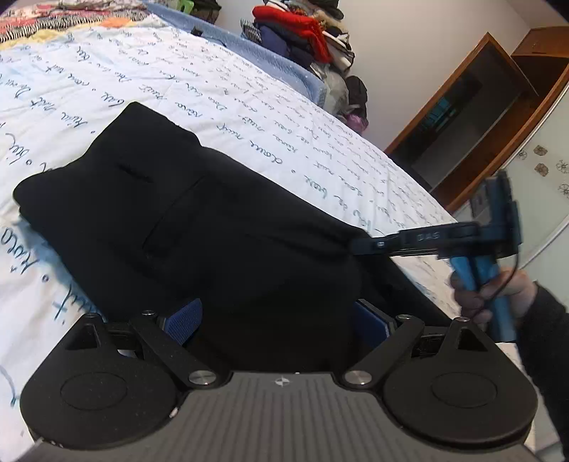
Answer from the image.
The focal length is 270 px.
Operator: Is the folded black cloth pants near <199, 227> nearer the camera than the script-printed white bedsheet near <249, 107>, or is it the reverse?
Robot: folded black cloth pants
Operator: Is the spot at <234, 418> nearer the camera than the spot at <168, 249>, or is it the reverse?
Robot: spot at <234, 418>
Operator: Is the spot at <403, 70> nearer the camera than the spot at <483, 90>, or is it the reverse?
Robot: spot at <403, 70>
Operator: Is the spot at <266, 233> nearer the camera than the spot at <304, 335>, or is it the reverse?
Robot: spot at <304, 335>
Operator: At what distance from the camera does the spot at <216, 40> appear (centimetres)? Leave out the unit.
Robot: 90.9
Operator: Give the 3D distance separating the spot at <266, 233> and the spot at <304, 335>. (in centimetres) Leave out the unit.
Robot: 8.5
